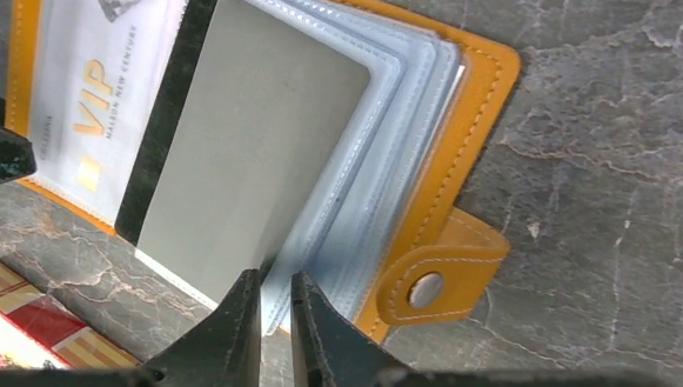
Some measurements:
<question>camera to the surface at (214, 319) distance pls
(A) 10.0 cm (B) 16.8 cm</question>
<answer>(A) 10.0 cm</answer>
<question>Is the surface at (49, 187) farther from the camera than the surface at (266, 198), or is it the other way around?
(A) the surface at (266, 198) (B) the surface at (49, 187)</question>
<answer>(B) the surface at (49, 187)</answer>
<question>What is the depth value of the surface at (230, 305)?
(A) 7.5 cm (B) 10.9 cm</question>
<answer>(B) 10.9 cm</answer>
<question>For the surface at (642, 220) and the surface at (47, 314), whose distance to the camera is larger?
(A) the surface at (47, 314) (B) the surface at (642, 220)</question>
<answer>(A) the surface at (47, 314)</answer>
<question>how far between the surface at (266, 198) and the surface at (642, 220)
(A) 38.6 cm (B) 15.2 cm (C) 24.2 cm (D) 9.6 cm</question>
<answer>(D) 9.6 cm</answer>
<question>Quick one: depth of the surface at (622, 40)?
(A) 7.4 cm (B) 2.7 cm (C) 12.3 cm (D) 4.5 cm</question>
<answer>(C) 12.3 cm</answer>
